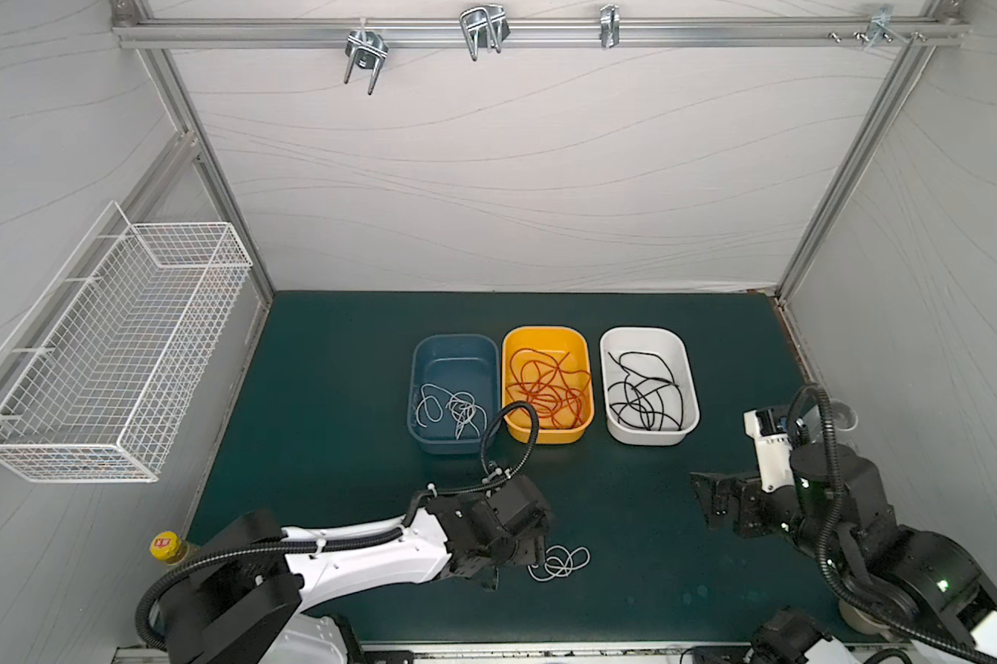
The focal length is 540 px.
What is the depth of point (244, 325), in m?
1.19
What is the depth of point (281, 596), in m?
0.43
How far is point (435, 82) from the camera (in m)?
0.89
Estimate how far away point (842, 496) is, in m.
0.48
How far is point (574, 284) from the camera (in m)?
1.25
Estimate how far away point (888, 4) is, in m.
0.77
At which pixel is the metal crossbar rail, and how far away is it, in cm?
(126, 33), 78.6 cm
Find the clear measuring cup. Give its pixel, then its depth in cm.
(839, 409), 82.3 cm
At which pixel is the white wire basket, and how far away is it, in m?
(94, 384), 0.686 m
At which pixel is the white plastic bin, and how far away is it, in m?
(651, 397), 1.048 m
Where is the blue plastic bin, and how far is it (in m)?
(456, 380), 1.082 m
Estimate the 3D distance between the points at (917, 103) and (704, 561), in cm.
83.1
